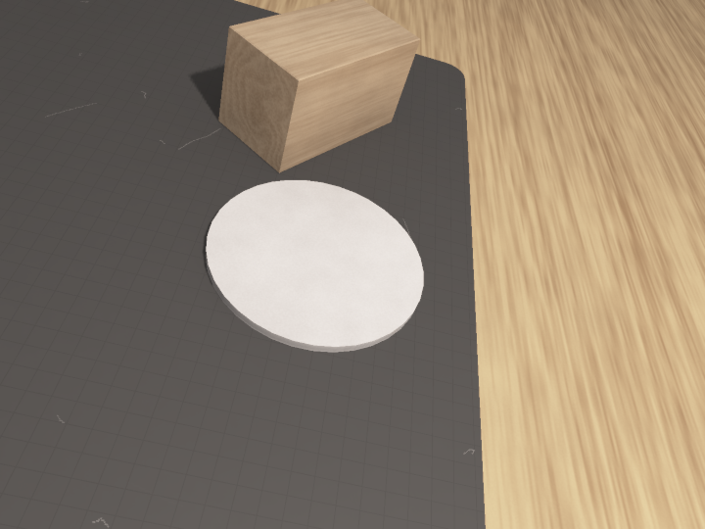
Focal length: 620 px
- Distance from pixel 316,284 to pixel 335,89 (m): 0.102
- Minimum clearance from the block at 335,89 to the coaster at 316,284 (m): 0.009
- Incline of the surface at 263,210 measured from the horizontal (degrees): 0
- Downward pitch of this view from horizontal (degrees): 46
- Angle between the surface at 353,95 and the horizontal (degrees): 90
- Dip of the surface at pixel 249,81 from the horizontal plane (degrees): 90
